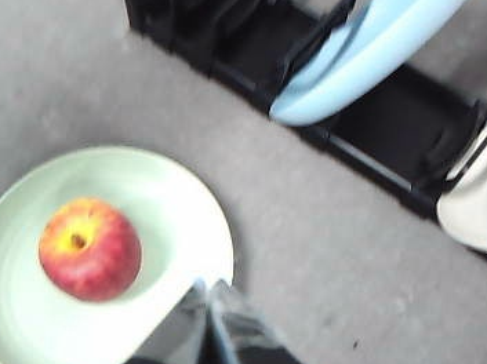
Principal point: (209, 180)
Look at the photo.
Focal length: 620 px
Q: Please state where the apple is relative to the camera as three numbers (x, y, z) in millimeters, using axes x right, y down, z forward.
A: [-81, 44, 422]
